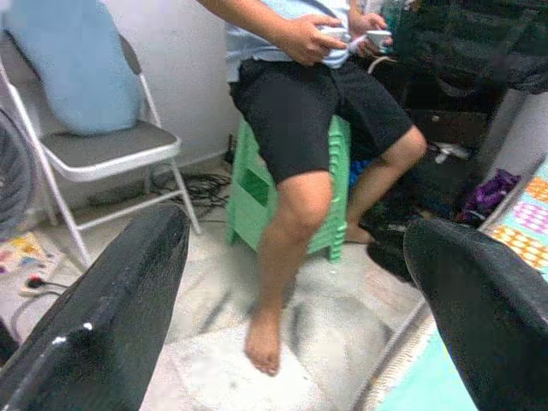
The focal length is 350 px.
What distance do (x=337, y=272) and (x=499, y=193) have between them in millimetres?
642

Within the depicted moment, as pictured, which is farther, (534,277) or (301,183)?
(301,183)

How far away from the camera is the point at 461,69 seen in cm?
106.7

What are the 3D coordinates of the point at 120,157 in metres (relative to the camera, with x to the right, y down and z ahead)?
(-0.459, -0.146, 1.022)

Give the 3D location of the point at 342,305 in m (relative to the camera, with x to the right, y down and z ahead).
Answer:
(0.212, 0.318, 1.129)

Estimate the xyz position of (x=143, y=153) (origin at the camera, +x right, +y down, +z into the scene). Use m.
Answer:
(-0.403, -0.161, 1.056)

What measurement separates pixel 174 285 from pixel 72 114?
3.912 feet

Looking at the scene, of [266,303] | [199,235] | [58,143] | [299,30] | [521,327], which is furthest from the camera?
[199,235]

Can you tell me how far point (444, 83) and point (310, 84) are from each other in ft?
1.808

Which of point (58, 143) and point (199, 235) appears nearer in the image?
point (58, 143)

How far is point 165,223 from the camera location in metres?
0.086

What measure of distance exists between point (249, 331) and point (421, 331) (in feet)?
1.632

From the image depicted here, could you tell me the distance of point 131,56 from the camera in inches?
46.97

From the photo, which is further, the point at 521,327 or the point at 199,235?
the point at 199,235

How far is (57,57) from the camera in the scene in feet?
3.365

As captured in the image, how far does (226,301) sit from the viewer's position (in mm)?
1091

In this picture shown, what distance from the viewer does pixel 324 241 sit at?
1203 mm

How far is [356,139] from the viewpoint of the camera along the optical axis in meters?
1.051

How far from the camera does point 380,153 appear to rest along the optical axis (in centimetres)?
104.5

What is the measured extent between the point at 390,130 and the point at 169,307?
3.311 ft

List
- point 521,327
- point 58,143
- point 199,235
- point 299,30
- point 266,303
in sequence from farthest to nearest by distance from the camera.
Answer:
point 199,235
point 58,143
point 266,303
point 299,30
point 521,327

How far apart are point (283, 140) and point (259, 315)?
0.462 meters

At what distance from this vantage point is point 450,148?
3.899ft
